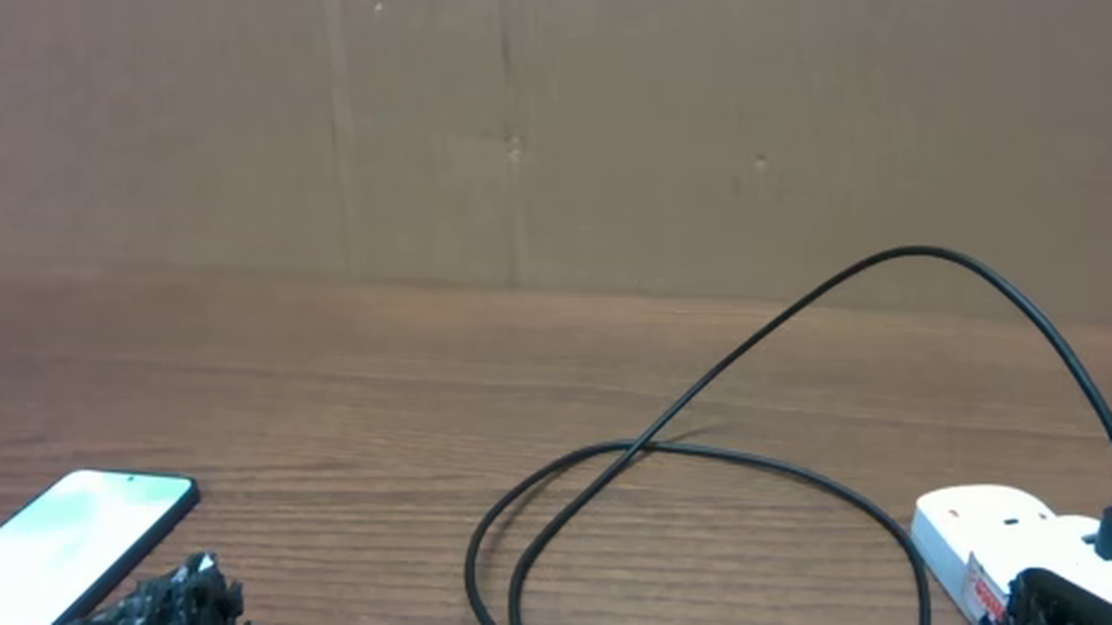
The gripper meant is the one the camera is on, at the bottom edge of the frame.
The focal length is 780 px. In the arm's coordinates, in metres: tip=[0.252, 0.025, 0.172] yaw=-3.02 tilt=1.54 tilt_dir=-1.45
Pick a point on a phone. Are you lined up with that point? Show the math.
Phone: pixel (46, 566)
Spot straight below the gripper: below the image
Gap right in the image ≈ -0.261 m
Gap up in the image ≈ 0.188 m
Image right, in the arm's axes = (cos(yaw), sin(yaw)) = (cos(-3.02), sin(-3.02)) = (-0.993, -0.121)
Image up, in the arm's axes = (-sin(yaw), cos(yaw)) = (0.121, -0.993)
Move = gap right × image right + gap up × image up = -0.261 × (-0.993, -0.121) + 0.188 × (0.121, -0.993) = (0.282, -0.155) m
Goal = tip + move = (0.252, 0.025) + (0.282, -0.155) = (0.534, -0.130) m
Length of the move = √(0.282² + (-0.155)²) = 0.322 m
Lined up (within 0.02 m)? 0.322 ≥ 0.02, so no
